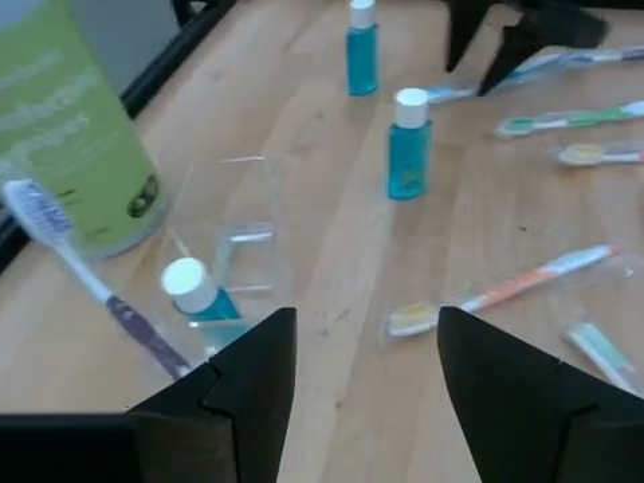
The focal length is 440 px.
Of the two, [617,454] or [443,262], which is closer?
[617,454]

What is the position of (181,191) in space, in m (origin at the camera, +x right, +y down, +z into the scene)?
(-0.129, -0.046, 0.400)

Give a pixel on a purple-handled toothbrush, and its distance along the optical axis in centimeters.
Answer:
(81, 262), 20.3 centimeters

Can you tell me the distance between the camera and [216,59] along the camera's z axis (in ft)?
1.743

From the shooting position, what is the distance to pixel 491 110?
1.394 ft

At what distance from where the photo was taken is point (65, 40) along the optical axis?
0.254 m

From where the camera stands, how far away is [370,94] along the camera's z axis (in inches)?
18.10

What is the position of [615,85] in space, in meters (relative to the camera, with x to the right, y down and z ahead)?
(0.294, -0.157, 0.430)

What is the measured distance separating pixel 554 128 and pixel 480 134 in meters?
0.068

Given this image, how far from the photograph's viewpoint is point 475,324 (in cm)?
9.2

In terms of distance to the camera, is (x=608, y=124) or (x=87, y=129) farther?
(x=608, y=124)

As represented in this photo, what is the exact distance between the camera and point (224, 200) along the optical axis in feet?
1.265

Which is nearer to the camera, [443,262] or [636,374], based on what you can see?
[636,374]

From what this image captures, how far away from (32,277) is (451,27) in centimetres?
44.1

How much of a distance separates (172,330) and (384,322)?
15.2 centimetres

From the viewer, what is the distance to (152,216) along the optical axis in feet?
1.188

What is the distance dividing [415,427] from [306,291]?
0.389 feet

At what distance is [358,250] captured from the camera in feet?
1.114
